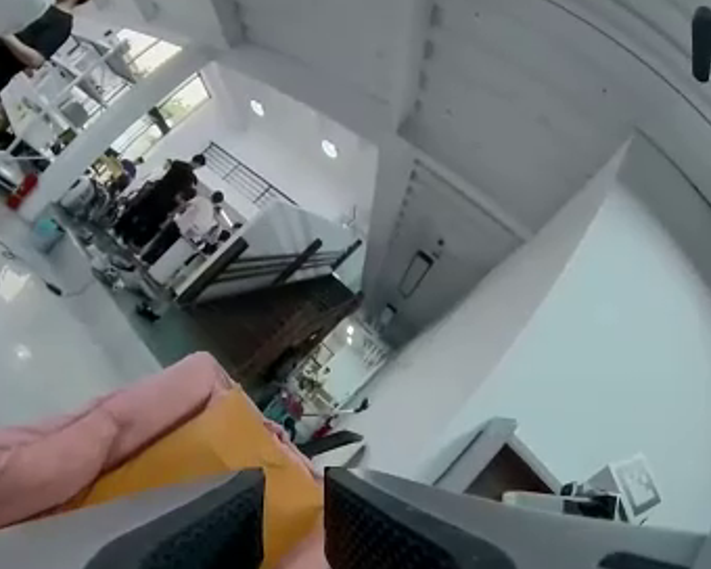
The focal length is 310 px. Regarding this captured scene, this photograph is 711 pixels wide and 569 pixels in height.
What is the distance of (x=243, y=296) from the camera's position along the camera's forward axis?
16.584ft

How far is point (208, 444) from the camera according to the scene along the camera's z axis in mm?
570

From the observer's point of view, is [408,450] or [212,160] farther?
[212,160]

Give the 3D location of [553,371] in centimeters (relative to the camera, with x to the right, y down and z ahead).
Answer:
(62.4, 25.5, 91.7)

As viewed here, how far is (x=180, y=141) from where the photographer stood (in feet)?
16.05

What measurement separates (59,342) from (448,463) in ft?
7.26

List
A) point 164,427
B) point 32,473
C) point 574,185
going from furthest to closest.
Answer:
point 574,185
point 164,427
point 32,473

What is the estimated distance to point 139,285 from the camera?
2664 millimetres

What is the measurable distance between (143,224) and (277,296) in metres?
2.61

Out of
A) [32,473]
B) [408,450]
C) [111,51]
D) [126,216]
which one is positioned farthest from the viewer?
[126,216]

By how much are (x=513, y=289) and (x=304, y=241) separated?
4582 millimetres

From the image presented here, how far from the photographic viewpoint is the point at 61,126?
7.720 ft

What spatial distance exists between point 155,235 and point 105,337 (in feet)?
8.37

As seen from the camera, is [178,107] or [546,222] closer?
[546,222]

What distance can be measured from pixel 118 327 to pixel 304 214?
361.6cm

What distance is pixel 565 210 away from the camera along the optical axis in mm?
1820

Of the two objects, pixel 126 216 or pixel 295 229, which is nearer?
pixel 126 216

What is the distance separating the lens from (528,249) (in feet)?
6.85

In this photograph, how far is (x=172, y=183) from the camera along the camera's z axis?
12.630ft

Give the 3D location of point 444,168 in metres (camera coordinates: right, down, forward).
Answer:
(0.658, -0.846, 2.290)

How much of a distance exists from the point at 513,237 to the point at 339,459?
2.16 metres

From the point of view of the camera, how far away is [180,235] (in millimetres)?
3971

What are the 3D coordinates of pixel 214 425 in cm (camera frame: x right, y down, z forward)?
(-31.0, 31.7, 61.7)
